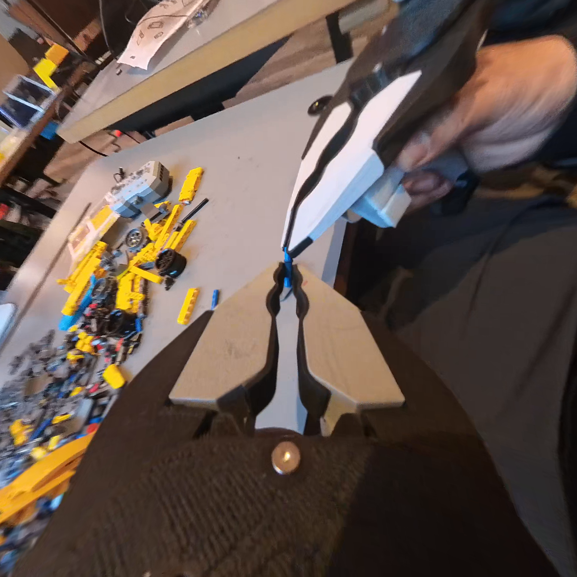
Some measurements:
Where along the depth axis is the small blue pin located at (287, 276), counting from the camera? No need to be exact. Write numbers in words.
Thirteen centimetres

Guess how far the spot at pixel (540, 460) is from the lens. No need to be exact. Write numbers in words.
Sixteen centimetres

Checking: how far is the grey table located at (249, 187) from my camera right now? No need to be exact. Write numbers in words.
Thirty centimetres

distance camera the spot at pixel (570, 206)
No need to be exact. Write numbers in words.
Twenty-four centimetres

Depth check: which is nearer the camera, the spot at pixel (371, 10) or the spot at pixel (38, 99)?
The spot at pixel (371, 10)

